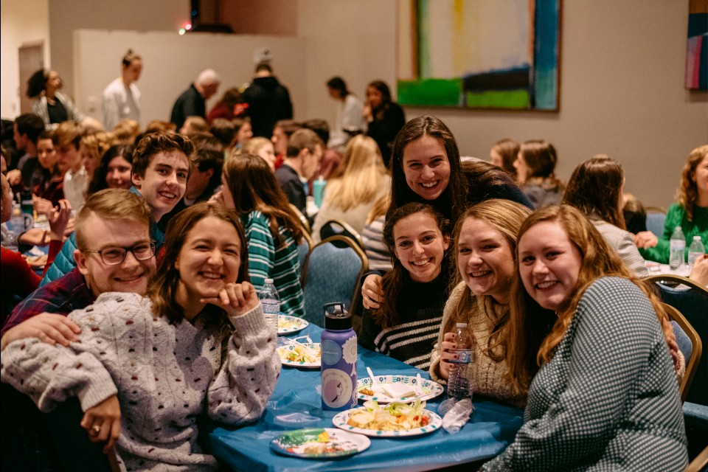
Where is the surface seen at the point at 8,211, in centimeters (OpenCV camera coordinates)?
(-136, -10, 327)

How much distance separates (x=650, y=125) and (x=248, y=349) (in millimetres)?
5705

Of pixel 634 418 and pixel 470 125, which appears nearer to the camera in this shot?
pixel 634 418

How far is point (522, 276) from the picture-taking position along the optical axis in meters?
2.17

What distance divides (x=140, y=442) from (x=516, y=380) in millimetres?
1019

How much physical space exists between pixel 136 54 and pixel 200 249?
31.0 feet

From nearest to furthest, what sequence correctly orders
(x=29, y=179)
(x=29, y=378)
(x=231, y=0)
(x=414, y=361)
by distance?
(x=29, y=378), (x=414, y=361), (x=29, y=179), (x=231, y=0)

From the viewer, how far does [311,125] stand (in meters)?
8.26

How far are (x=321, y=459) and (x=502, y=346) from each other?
67 cm

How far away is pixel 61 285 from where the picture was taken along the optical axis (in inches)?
90.0

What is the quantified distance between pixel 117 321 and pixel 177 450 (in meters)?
0.37

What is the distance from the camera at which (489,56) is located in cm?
878

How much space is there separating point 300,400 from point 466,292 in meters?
0.59

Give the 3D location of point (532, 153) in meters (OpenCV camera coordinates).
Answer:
(1.33, -0.61, 6.20)

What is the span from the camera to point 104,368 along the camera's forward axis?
1.98m

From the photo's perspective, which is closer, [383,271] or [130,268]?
[130,268]

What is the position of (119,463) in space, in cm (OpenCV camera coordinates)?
(-56, 55, 200)

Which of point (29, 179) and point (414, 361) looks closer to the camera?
point (414, 361)

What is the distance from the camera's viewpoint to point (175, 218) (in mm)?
2367

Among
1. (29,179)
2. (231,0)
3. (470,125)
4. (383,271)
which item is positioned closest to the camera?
(383,271)

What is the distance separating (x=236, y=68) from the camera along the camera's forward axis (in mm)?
12078

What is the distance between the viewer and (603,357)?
188cm

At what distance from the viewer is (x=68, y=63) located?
1155cm
